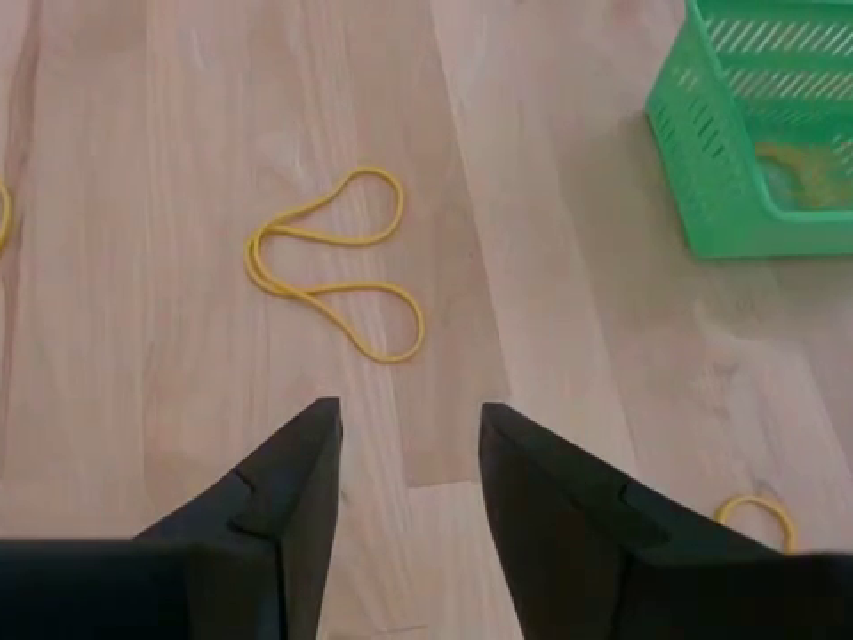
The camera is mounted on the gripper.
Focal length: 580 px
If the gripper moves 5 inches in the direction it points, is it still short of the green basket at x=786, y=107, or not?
Yes
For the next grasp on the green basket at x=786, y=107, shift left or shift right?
Right
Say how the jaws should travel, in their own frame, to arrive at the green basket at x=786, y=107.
Right by 8.4 inches / up by 2.2 inches / forward by 8.9 inches
